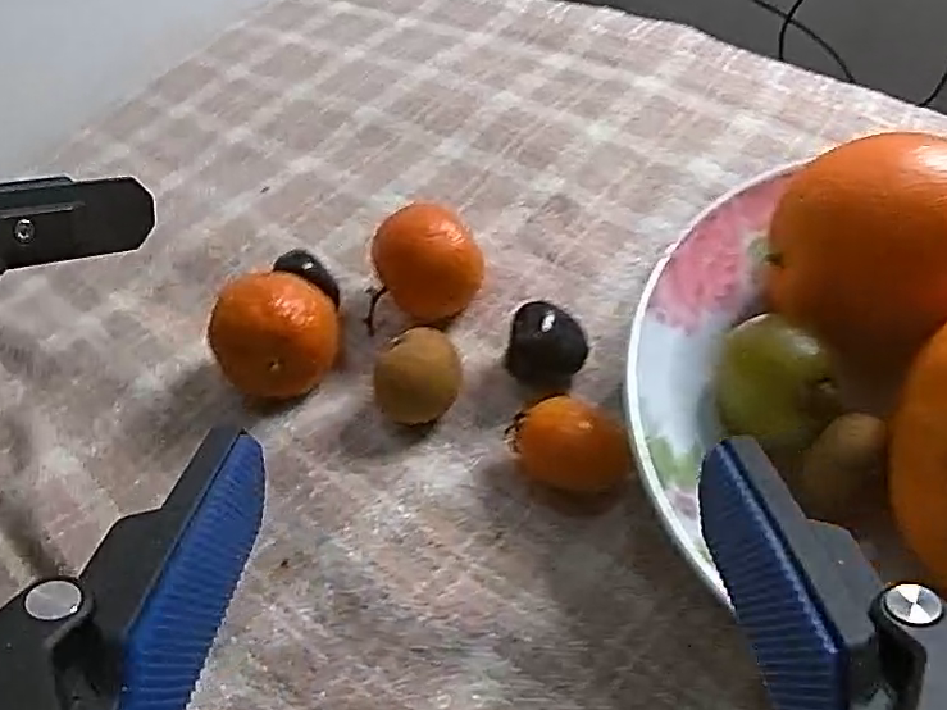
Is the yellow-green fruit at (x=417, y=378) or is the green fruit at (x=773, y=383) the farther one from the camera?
yellow-green fruit
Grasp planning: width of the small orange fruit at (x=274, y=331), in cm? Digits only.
4.0
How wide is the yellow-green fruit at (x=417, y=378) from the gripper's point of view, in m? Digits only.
0.025
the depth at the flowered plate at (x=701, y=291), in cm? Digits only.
21.5
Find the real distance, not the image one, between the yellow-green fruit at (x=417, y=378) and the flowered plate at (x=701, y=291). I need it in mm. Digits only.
83
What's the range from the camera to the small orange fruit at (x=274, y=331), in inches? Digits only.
8.8
